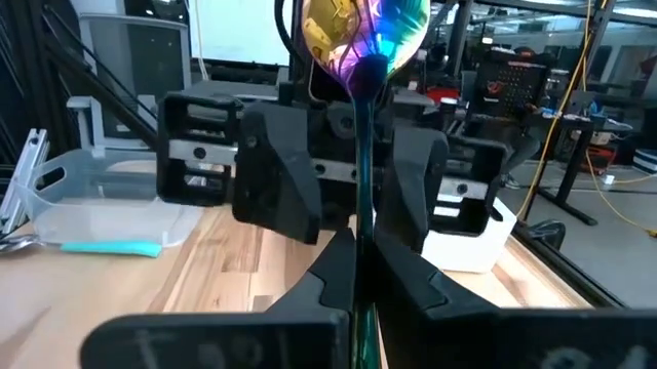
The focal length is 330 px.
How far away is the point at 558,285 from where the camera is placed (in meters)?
0.435

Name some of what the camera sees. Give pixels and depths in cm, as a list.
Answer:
- iridescent rainbow spoon [364,36]: 9.2 cm

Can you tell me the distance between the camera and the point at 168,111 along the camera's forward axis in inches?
6.55

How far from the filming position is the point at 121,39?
1573 millimetres

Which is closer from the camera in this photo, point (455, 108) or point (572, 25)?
point (455, 108)

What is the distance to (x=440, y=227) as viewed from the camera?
19.2 cm

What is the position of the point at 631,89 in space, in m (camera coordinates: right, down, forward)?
(3.596, -1.144, 3.993)

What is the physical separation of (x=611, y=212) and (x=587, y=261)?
1157 mm

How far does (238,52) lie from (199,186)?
282.1 centimetres

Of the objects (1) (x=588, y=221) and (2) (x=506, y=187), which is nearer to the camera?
(1) (x=588, y=221)

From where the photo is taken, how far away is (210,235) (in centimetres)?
46.5

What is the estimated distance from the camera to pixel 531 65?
6.583 feet

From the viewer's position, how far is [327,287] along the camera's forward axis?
0.067m

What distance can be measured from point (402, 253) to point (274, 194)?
0.068m

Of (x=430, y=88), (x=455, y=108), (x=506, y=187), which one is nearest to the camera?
(x=455, y=108)

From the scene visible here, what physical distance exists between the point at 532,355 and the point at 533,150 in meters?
3.300

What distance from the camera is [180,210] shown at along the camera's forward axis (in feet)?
1.393

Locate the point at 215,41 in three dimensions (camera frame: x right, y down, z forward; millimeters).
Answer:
(-947, -1126, 2609)
